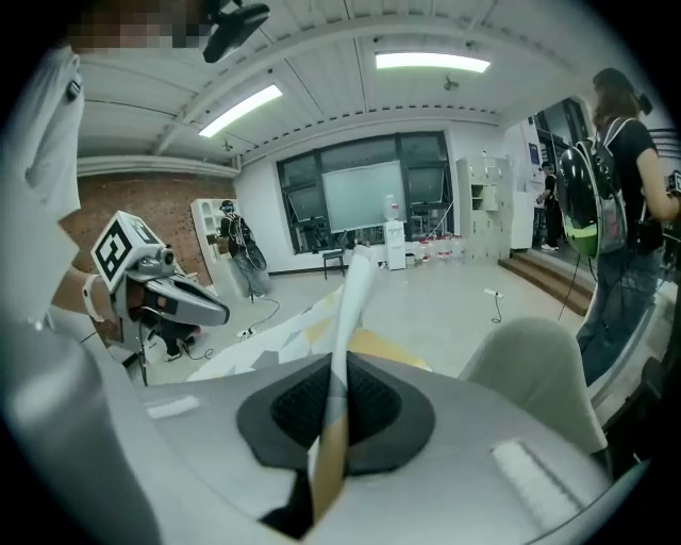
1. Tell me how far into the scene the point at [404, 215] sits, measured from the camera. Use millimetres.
roughly 3013 mm
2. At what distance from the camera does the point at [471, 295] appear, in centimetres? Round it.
roughly 158 cm
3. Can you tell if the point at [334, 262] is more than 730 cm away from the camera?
nope
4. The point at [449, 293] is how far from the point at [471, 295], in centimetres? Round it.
roughly 27 cm
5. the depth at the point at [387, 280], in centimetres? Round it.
roughly 242 cm
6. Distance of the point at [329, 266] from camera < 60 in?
nope
